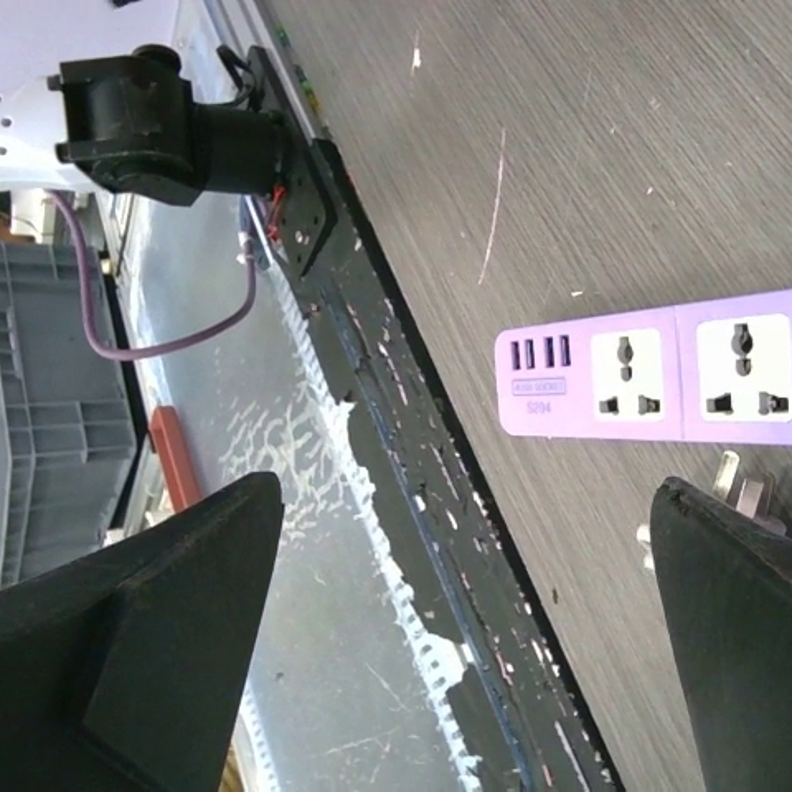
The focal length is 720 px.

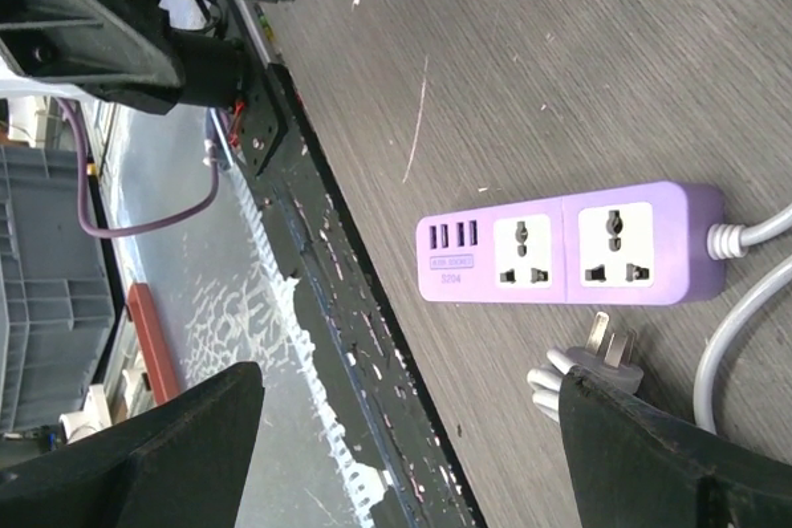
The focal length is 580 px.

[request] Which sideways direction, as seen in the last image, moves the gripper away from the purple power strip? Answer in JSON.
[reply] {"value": "left"}
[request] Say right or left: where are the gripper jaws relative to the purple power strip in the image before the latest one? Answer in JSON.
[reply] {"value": "left"}
